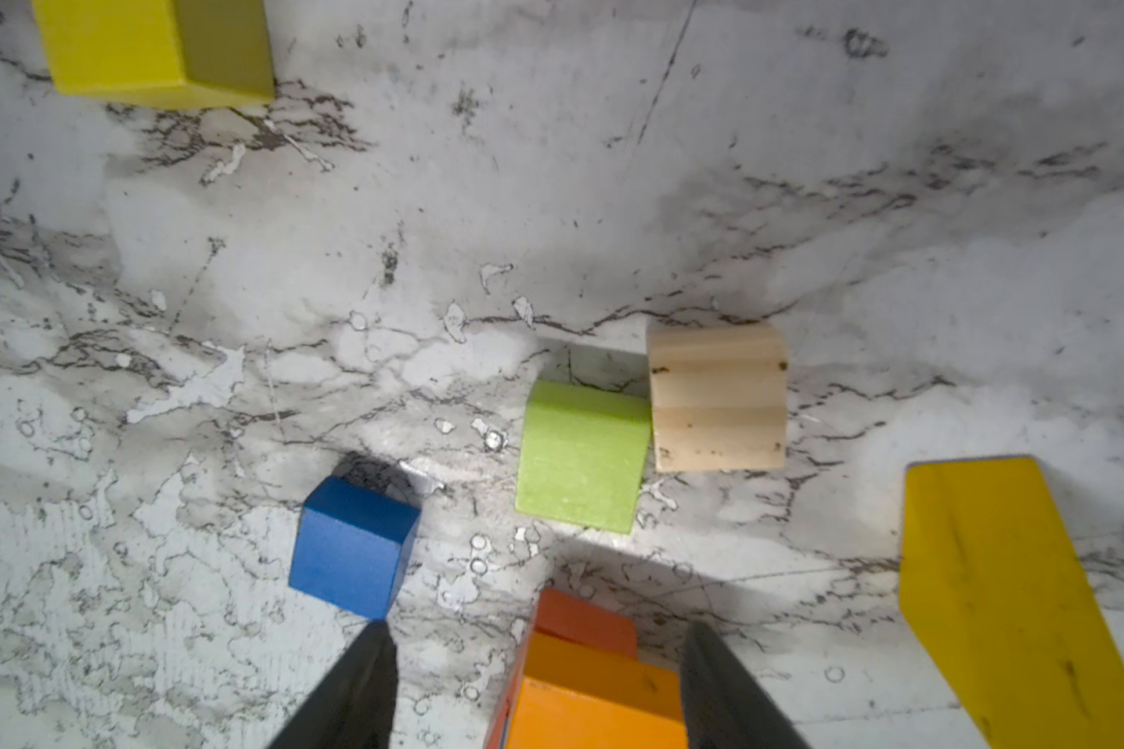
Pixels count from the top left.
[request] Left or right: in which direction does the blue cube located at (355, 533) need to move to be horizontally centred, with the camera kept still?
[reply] Right.
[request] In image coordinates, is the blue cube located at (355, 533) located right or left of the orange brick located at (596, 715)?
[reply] Left.
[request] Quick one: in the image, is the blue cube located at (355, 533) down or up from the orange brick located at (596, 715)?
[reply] Up.
